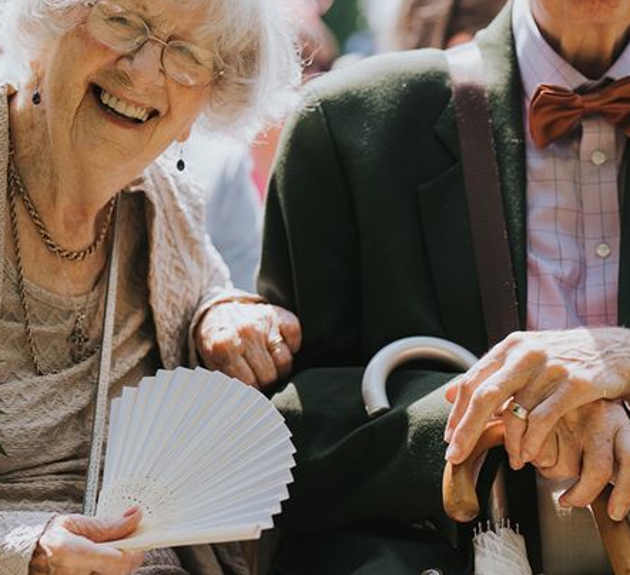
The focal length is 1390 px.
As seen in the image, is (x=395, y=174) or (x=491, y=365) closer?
(x=491, y=365)

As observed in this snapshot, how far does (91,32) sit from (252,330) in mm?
684

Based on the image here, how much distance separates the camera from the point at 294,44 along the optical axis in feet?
9.68

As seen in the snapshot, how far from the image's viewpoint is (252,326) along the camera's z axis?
9.44 ft

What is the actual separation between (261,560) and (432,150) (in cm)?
96

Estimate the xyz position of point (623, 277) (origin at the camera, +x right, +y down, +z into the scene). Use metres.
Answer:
(0.63, -0.02, 2.83)

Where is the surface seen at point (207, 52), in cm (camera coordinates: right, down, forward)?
(-21, -47, 274)

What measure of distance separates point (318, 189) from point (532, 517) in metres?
0.82

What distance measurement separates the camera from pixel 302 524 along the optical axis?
114 inches

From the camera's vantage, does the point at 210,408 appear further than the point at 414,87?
No

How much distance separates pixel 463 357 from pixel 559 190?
0.44m

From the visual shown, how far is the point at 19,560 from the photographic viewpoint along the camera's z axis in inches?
92.3

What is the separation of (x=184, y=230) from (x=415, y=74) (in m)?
0.61

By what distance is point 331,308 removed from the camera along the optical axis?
9.79 ft

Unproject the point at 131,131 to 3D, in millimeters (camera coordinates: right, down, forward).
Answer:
(-356, -302, 2701)

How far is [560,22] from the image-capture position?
2961mm

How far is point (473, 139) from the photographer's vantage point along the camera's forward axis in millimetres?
2943

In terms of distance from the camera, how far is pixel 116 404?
2.60 metres

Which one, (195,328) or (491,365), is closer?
(491,365)

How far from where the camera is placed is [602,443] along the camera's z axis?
239 centimetres

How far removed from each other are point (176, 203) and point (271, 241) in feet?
0.74
